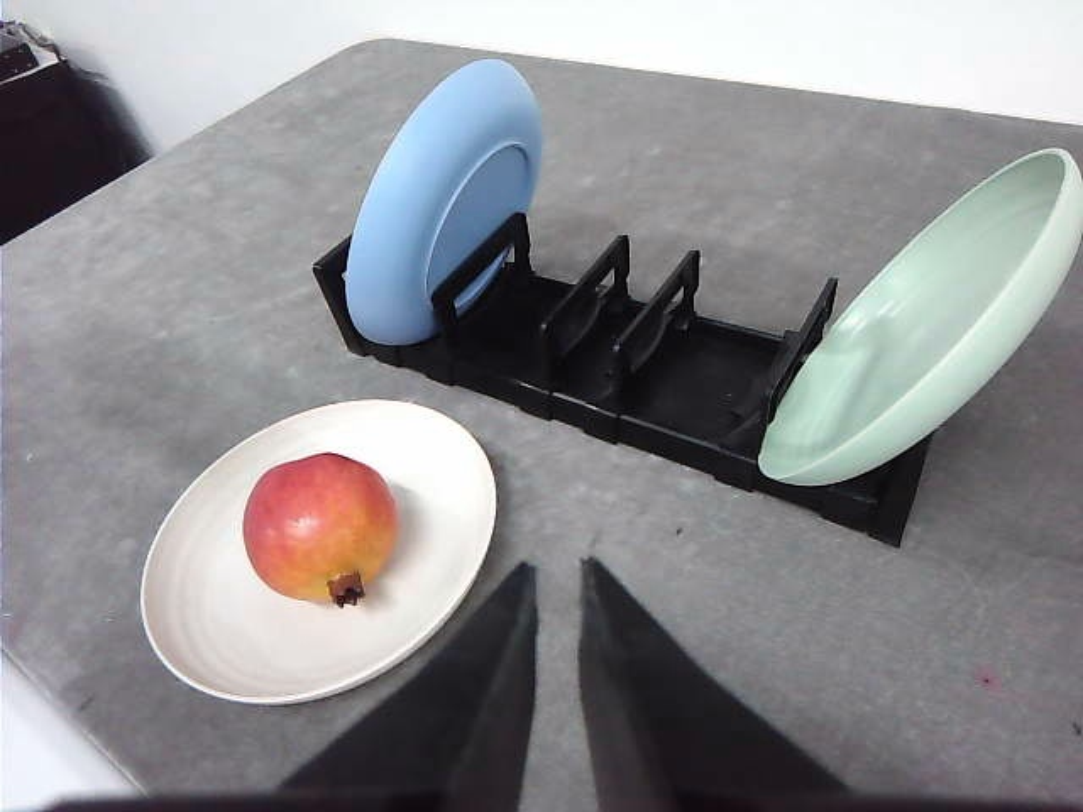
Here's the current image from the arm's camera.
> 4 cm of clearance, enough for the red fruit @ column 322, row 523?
no
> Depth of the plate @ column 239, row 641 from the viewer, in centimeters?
41.2
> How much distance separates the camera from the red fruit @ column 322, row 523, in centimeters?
38.5
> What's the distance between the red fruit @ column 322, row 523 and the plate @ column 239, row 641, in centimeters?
9.0
